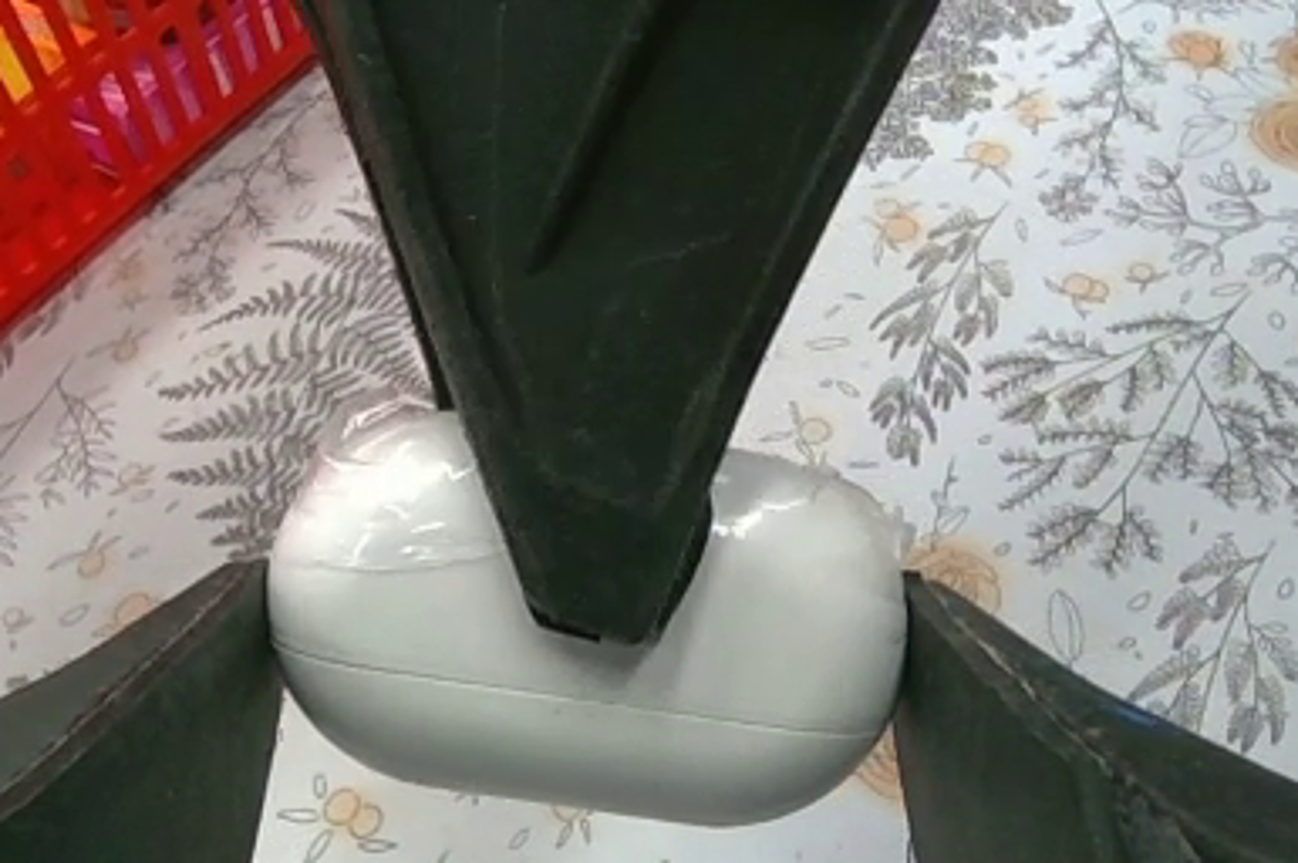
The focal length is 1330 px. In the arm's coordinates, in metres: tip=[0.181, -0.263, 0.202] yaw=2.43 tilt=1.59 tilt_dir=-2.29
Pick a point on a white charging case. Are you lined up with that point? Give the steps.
White charging case: at (419, 665)
Where the gripper would land if lowered straight down: (588, 603)
Gap right in the image ≈ -0.015 m
Gap up in the image ≈ -0.014 m
Image right, in the arm's axes = (cos(yaw), sin(yaw)) = (cos(2.43), sin(2.43)) = (-0.757, 0.653)
Image up, in the arm's axes = (-sin(yaw), cos(yaw)) = (-0.653, -0.757)
Move = gap right × image right + gap up × image up = -0.015 × (-0.757, 0.653) + (-0.014) × (-0.653, -0.757) = (0.020, 0.001) m
Goal = tip + move = (0.181, -0.263) + (0.020, 0.001) = (0.201, -0.262) m
Distance to move = √(0.020² + 0.001²) = 0.02002 m
Lined up (within 0.02 m)? 0.02002 ≥ 0.02, so no
